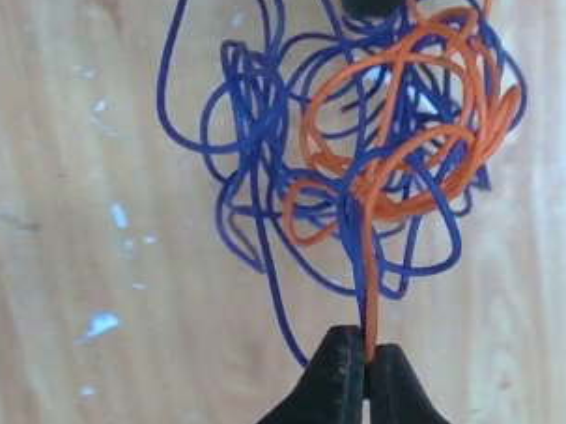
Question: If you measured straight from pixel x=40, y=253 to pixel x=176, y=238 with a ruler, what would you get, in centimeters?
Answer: About 5.0 cm

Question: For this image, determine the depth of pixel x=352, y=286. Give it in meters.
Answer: About 0.288 m

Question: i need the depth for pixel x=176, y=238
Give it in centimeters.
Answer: About 29.1 cm

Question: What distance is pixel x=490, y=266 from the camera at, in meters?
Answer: About 0.282 m

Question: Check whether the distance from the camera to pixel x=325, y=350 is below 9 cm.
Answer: No

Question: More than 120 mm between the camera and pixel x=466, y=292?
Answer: Yes

